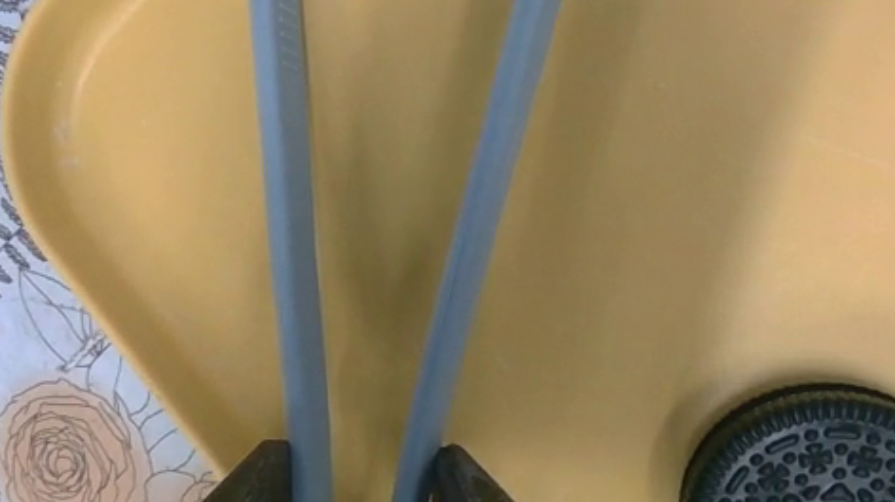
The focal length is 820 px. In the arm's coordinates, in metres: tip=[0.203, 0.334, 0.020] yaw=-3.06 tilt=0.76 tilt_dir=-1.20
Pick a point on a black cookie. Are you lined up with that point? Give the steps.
Black cookie: pixel (835, 495)
Where the gripper would land if it went straight down: (377, 449)
Gap right in the picture ~ 0.078 m
Gap up in the picture ~ 0.000 m
Picture right, in the arm's axes = (cos(yaw), sin(yaw)) = (cos(-3.06), sin(-3.06)) = (-0.997, -0.082)
Picture up, in the arm's axes = (-sin(yaw), cos(yaw)) = (0.082, -0.997)
Move = gap right * picture right + gap up * picture up = 0.078 * (-0.997, -0.082) + 0.000 * (0.082, -0.997) = (-0.078, -0.006) m
Target = tip + move = (0.203, 0.334) + (-0.078, -0.006) = (0.125, 0.328) m
Distance to move = sqrt((-0.078)**2 + (-0.006)**2) = 0.078 m
Lined up (within 0.02 m)? 0.078 >= 0.02, so no
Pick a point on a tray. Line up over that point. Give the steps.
Tray: pixel (846, 118)
Where the gripper would land if it went straight down: (377, 449)
Gap right in the picture ~ 0.078 m
Gap up in the picture ~ 0.060 m
Picture right, in the arm's axes = (cos(yaw), sin(yaw)) = (cos(-3.06), sin(-3.06)) = (-0.997, -0.082)
Picture up, in the arm's axes = (-sin(yaw), cos(yaw)) = (0.082, -0.997)
Move = gap right * picture right + gap up * picture up = 0.078 * (-0.997, -0.082) + 0.060 * (0.082, -0.997) = (-0.073, -0.066) m
Target = tip + move = (0.203, 0.334) + (-0.073, -0.066) = (0.130, 0.268) m
Distance to move = sqrt((-0.073)**2 + (-0.066)**2) = 0.098 m
Already lined up (within 0.02 m)? 0.098 >= 0.02, so no
